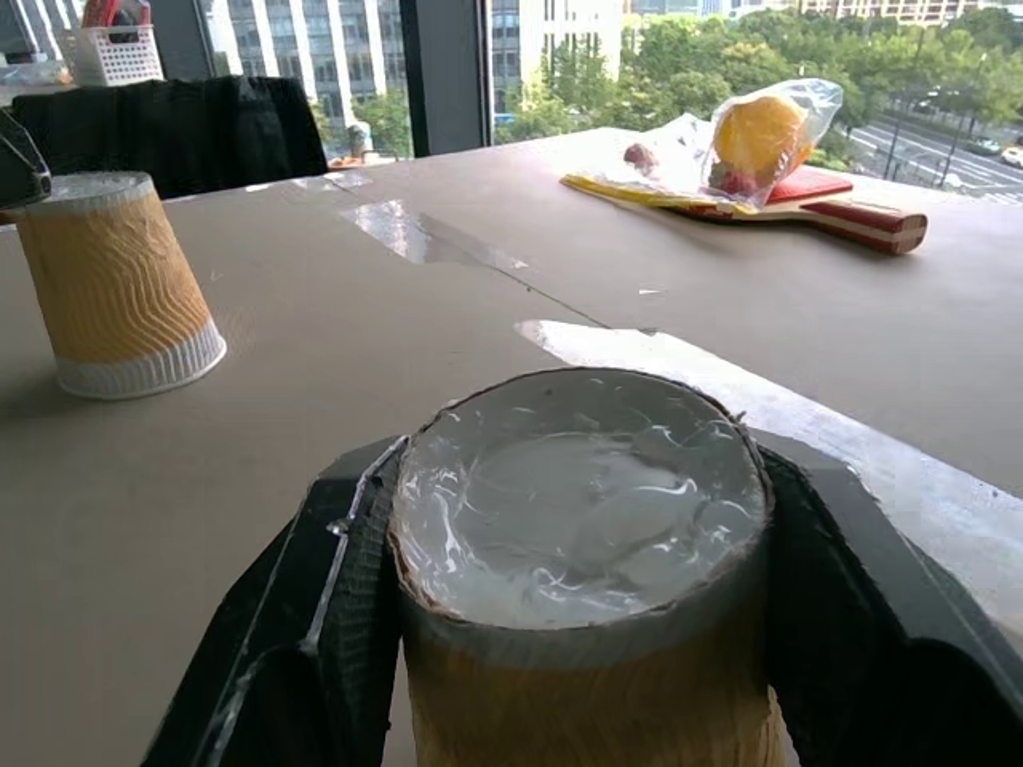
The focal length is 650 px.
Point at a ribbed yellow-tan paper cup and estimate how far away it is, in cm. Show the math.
Position in the image: (130, 323)
Edge pixels: (90, 175), (150, 394)
Size in the image = √((150 − 90)² + (394 − 175)²) = 227 px
Real size ≈ 9.7 cm
Depth = focal length × real size ÷ size in the image = 650 × 9.7 ÷ 227 = 27.8 cm
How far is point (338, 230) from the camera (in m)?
0.50
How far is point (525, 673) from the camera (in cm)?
6.8
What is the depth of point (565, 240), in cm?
46.9
